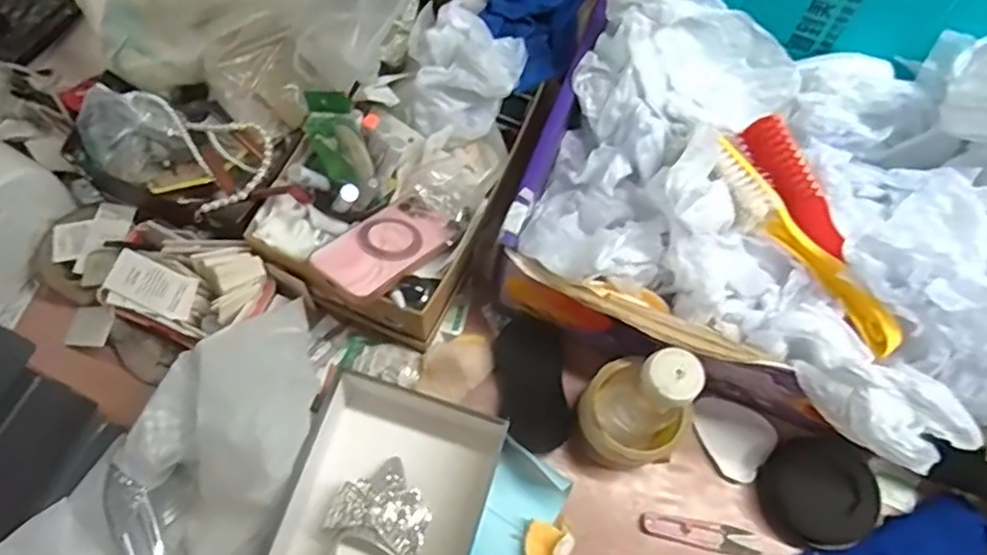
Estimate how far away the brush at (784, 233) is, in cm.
52.1
